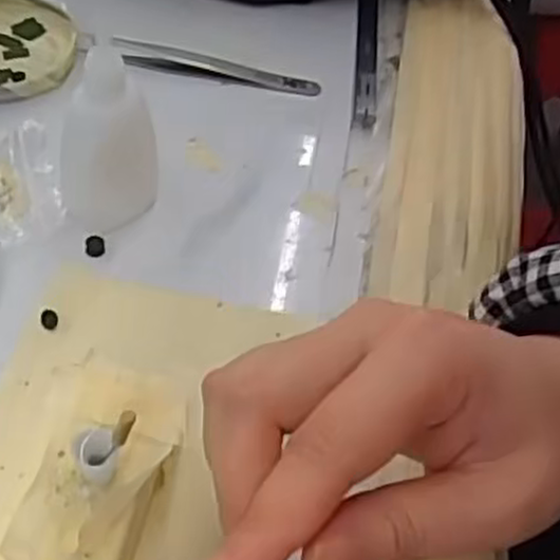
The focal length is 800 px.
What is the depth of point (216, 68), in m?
0.42
